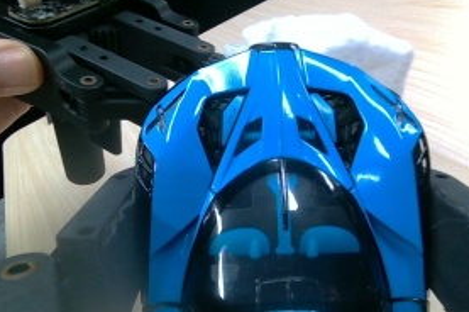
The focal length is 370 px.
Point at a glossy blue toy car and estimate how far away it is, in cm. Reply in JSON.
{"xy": [281, 153], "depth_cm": 7.1}
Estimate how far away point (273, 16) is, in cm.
52.6
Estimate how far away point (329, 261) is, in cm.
6.9
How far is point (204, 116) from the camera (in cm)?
7.5
